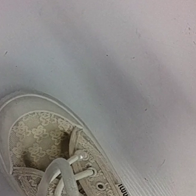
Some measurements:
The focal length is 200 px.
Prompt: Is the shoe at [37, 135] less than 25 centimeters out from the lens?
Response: yes

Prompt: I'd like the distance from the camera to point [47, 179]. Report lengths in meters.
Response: The camera is 0.137 meters from point [47, 179].

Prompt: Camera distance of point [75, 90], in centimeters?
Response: Its depth is about 24.5 centimeters.

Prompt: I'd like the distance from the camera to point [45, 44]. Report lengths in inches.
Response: That's 10.0 inches.

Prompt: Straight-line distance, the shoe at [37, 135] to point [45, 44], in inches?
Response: Roughly 5.1 inches in a straight line.

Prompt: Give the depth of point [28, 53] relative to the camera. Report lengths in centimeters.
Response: About 24.3 centimeters from the camera.

